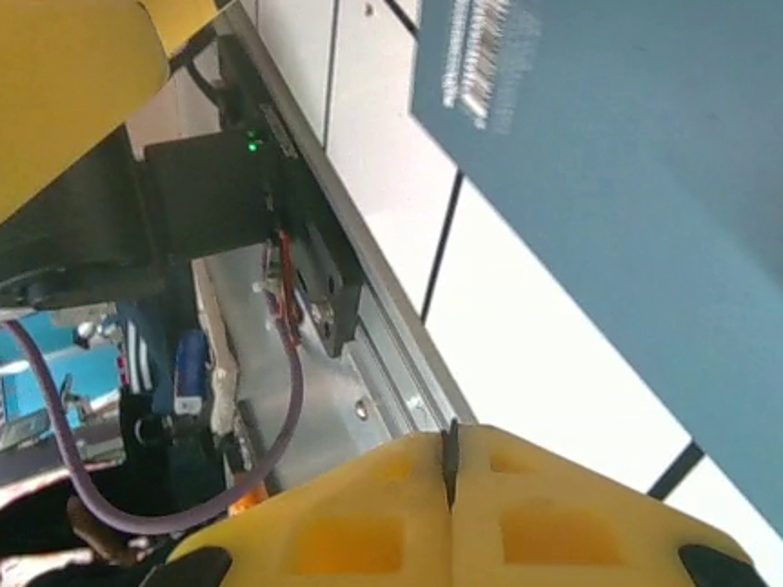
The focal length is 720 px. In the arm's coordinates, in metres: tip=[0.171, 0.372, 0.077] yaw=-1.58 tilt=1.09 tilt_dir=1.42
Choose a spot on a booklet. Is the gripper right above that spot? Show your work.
Booklet: pixel (727, 89)
Where the gripper would land: (740, 361)
Error right in the picture ≈ -0.007 m
Error up in the picture ≈ 0.043 m
Picture right, in the arm's axes = (cos(yaw), sin(yaw)) = (cos(-1.58), sin(-1.58)) = (-0.009, -1.000)
Picture up, in the arm's axes = (-sin(yaw), cos(yaw)) = (1.000, -0.009)
Move = error right × picture right + error up × picture up = -0.007 × (-0.009, -1.000) + 0.043 × (1.000, -0.009) = (0.043, 0.007) m
Target = tip + move = (0.171, 0.372) + (0.043, 0.007) = (0.214, 0.379) m
Length of the move = √(0.043² + 0.007²) = 0.044 m
Lined up (within 0.02 m)? 0.044 ≥ 0.02, so no
